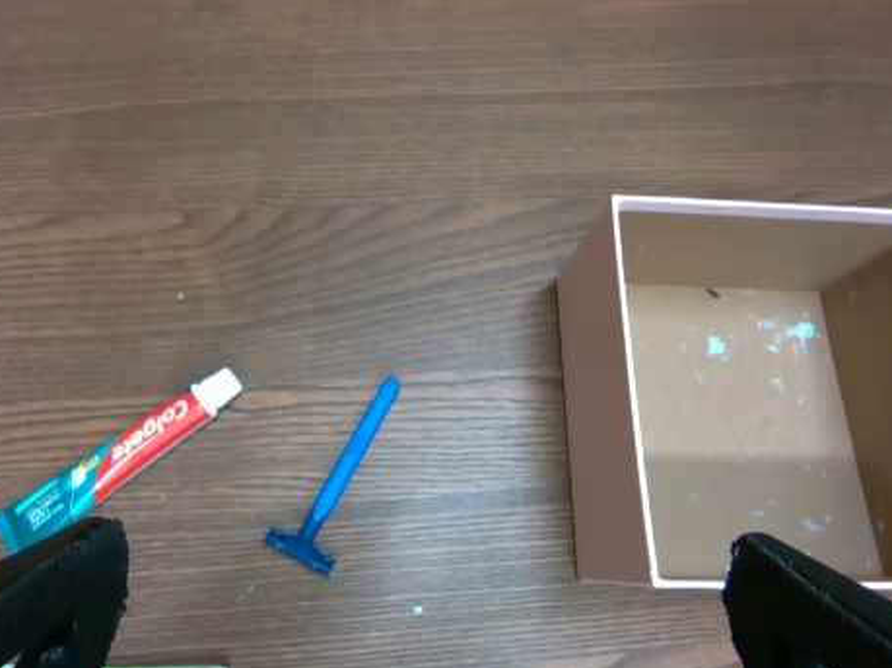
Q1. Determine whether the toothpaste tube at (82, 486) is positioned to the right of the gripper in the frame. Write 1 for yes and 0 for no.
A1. 0

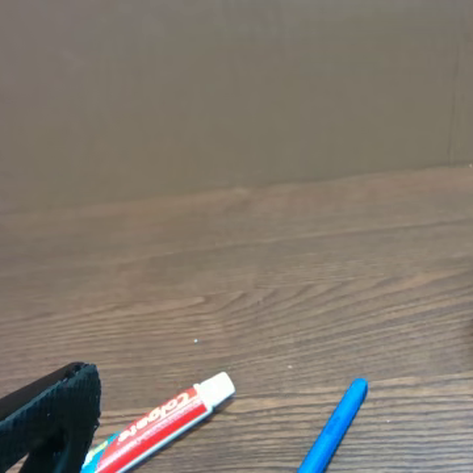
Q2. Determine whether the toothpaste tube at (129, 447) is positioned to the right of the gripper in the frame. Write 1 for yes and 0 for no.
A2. 0

